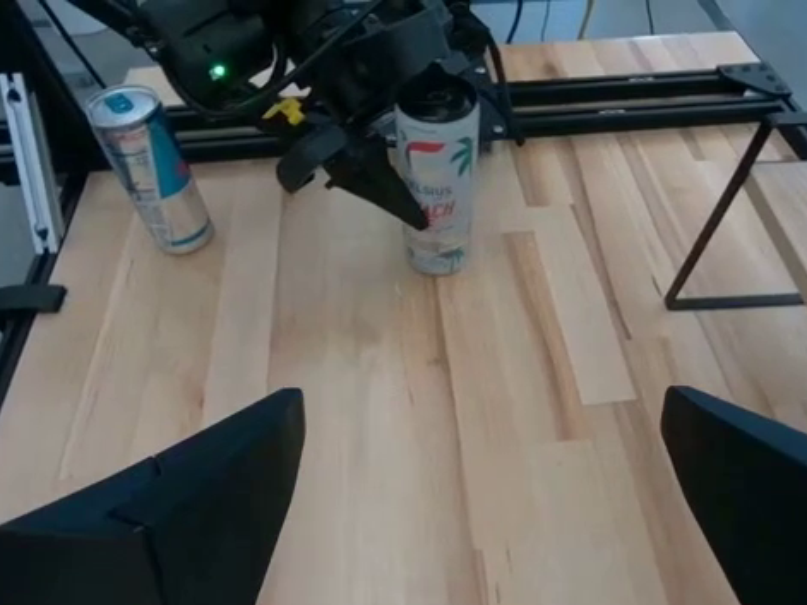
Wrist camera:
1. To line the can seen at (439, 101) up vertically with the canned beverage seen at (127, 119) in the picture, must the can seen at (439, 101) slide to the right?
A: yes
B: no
B
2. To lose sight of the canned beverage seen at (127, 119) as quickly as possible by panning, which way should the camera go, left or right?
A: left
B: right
B
